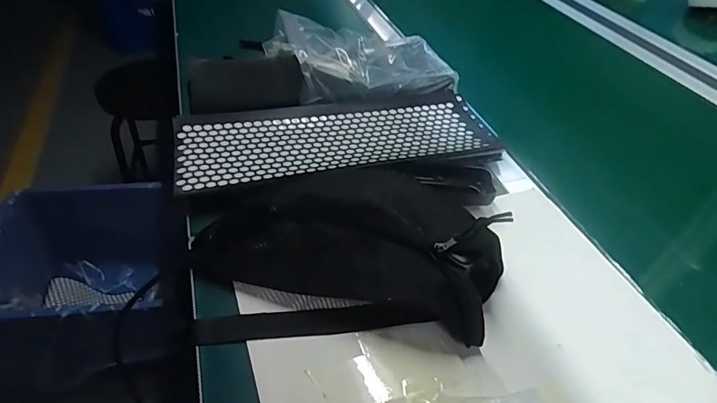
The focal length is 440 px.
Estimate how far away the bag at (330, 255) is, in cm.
38.0
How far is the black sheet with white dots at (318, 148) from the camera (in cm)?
52.6
